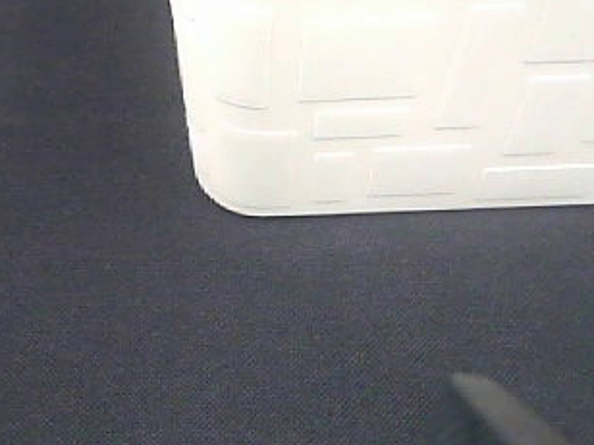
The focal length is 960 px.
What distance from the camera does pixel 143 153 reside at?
0.470 m

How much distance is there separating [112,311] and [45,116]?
12.1 cm

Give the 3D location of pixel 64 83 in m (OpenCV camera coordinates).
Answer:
(-0.121, -0.072, 0.491)

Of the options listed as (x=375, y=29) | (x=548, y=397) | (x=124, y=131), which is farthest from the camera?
(x=124, y=131)

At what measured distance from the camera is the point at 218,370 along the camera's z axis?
403 millimetres

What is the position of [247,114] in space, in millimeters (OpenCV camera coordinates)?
(-20, -43, 384)

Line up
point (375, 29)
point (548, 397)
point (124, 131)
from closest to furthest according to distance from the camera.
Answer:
point (375, 29) < point (548, 397) < point (124, 131)

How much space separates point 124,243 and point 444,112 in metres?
0.155

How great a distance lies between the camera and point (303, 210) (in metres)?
0.449

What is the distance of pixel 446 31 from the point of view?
349 mm

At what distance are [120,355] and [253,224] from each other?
9.0cm

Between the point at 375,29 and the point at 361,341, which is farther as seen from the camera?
the point at 361,341

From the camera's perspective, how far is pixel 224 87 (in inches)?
14.64

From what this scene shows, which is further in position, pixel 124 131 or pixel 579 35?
pixel 124 131

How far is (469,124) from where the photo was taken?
39.9cm

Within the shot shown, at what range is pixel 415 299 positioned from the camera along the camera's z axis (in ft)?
1.416

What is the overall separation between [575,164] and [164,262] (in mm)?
184

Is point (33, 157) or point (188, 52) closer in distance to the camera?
point (188, 52)

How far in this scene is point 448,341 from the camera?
41.9 centimetres

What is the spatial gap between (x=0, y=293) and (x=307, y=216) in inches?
5.68

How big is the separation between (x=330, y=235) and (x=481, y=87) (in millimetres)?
106

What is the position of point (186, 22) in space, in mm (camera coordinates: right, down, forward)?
(-41, -75, 356)

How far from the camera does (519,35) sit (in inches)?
13.96
